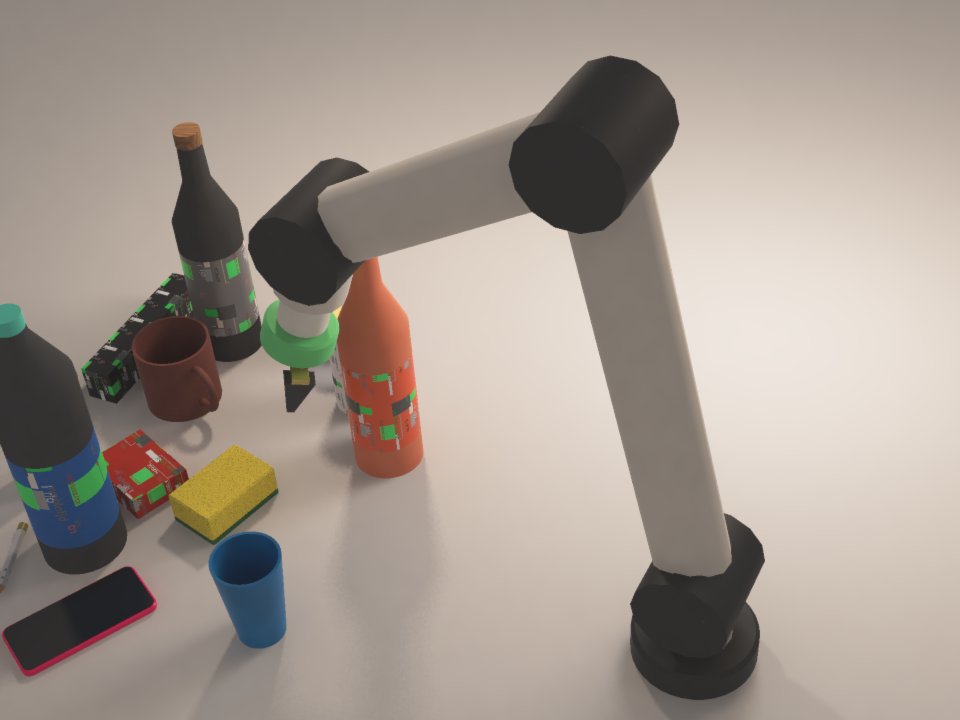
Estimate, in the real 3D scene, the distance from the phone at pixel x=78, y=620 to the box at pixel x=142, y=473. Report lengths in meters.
Best guess: 0.19 m.
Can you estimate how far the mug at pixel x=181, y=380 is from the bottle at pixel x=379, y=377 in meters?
It's about 0.27 m.
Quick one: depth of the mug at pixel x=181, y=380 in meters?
About 1.59 m from the camera.
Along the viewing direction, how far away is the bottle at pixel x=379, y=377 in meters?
Maybe 1.44 m.
